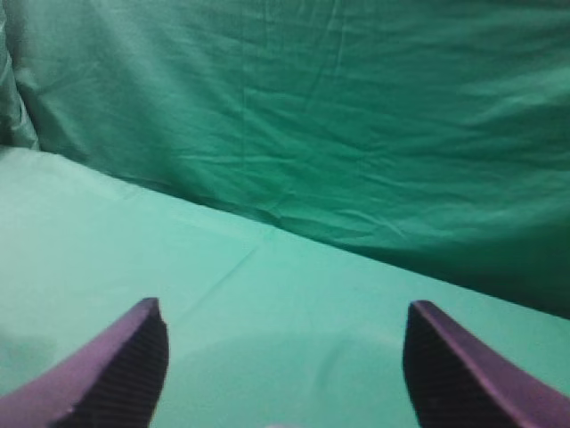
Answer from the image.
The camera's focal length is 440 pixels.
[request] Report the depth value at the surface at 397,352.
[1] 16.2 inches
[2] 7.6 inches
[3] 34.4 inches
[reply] 1
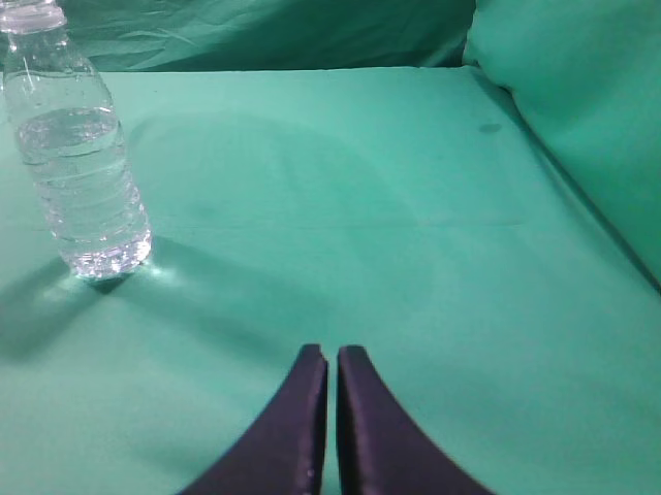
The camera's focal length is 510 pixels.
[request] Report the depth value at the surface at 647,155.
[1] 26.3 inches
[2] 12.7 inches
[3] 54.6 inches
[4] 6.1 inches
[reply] 2
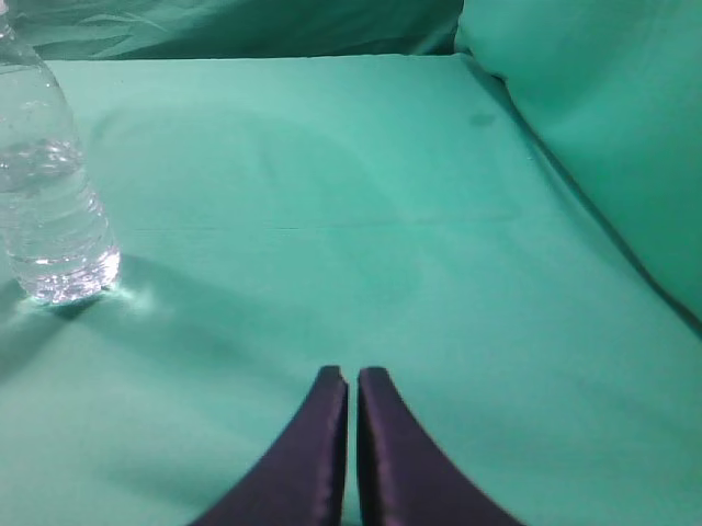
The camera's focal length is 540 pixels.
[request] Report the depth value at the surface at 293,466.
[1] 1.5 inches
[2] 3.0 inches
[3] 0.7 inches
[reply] 2
